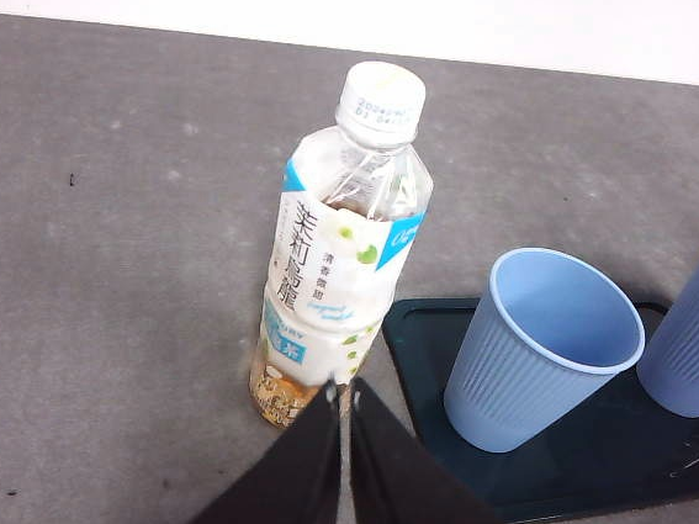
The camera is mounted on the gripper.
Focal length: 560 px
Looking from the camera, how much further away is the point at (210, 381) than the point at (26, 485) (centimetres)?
Around 6.2 centimeters, I think.
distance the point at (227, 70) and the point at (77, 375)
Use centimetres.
That's roughly 39.3 centimeters.
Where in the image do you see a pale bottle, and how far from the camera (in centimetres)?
(344, 262), 24.1 centimeters
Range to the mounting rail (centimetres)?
The camera can't see the mounting rail from here.
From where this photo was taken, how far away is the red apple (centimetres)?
I can't see the red apple here.
